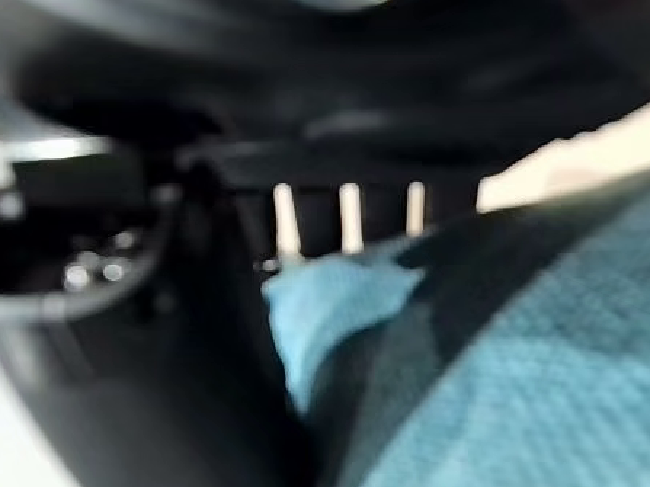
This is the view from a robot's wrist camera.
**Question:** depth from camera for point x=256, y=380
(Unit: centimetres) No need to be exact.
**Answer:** The depth is 8 centimetres.

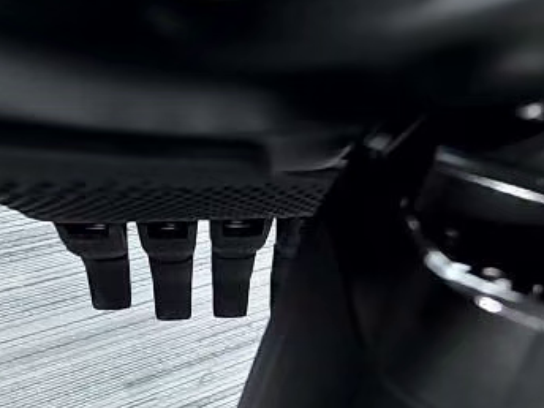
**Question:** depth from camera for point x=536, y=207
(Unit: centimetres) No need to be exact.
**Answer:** The depth is 7 centimetres.

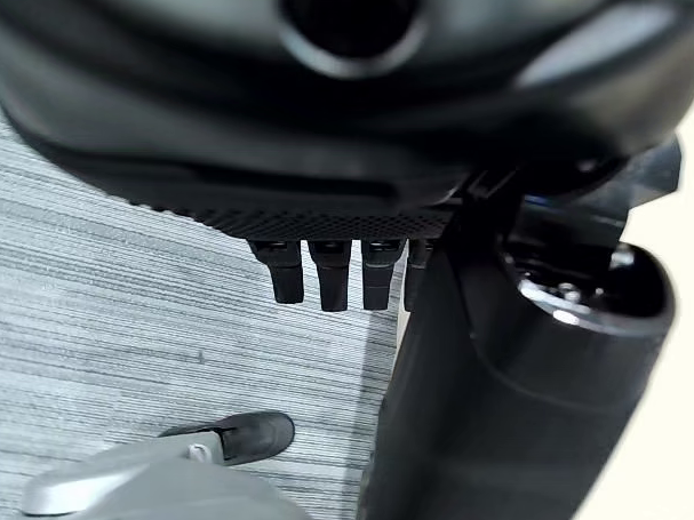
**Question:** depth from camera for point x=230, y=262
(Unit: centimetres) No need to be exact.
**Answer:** The depth is 60 centimetres.

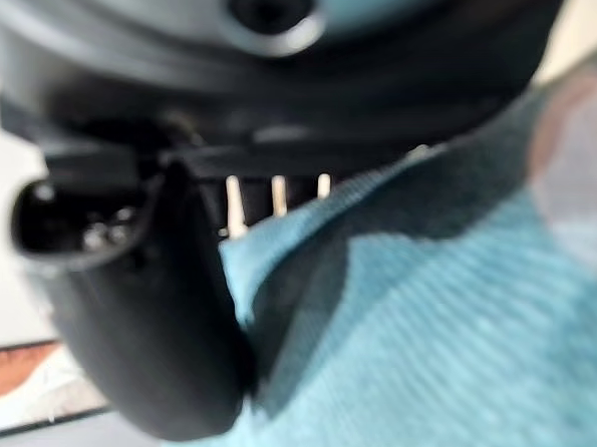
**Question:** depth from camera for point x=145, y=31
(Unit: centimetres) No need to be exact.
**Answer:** The depth is 4 centimetres.

